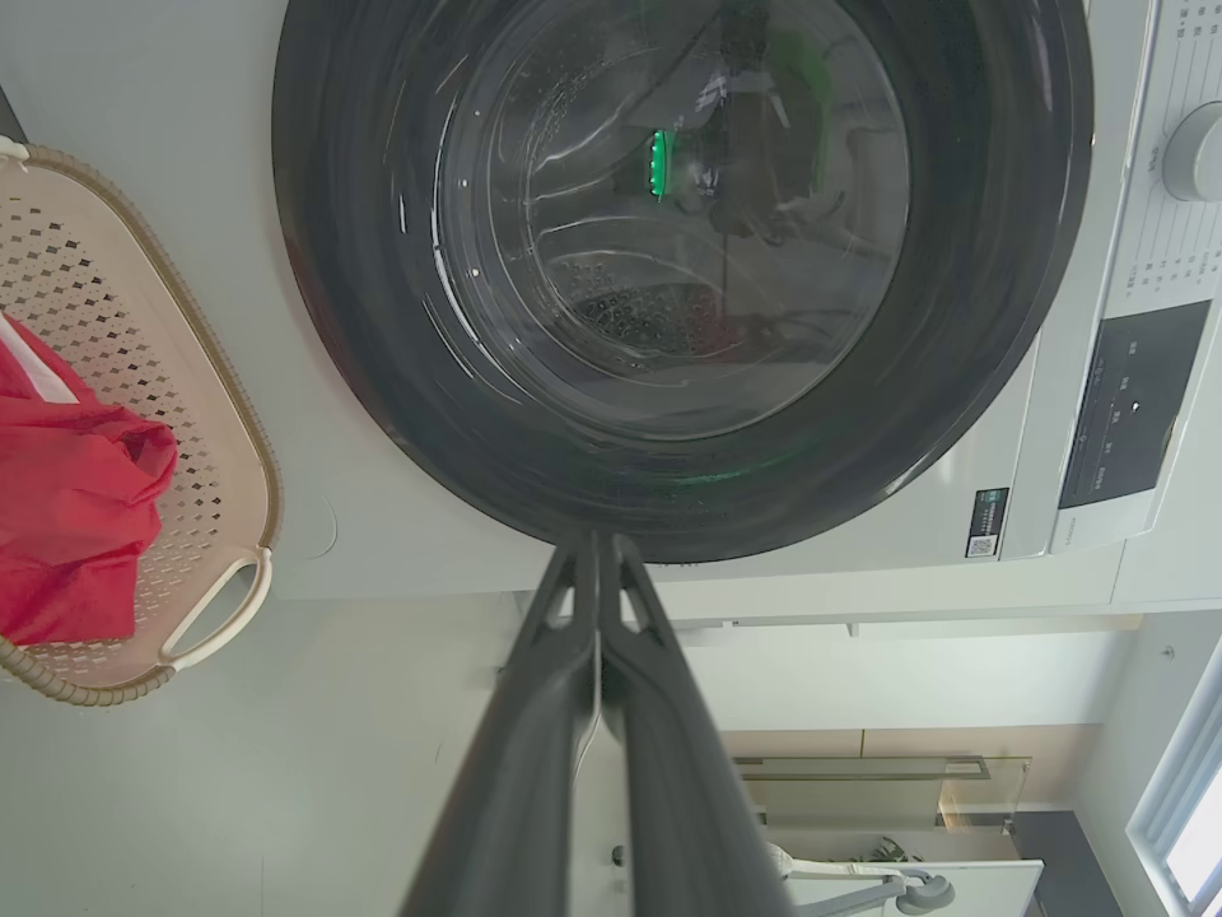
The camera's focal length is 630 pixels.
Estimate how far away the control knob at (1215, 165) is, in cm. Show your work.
True size ≈ 5.4 cm
Edge pixels: (1213, 203), (1220, 101)
Apparent size = √((1220 - 1213)² + (203 - 101)²) = 102 px
Depth = focal length · true size / apparent size = 630 · 5.4 / 102 = 33.4 cm
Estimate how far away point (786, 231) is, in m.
0.402
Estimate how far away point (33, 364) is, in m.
0.350
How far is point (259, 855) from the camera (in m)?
0.614
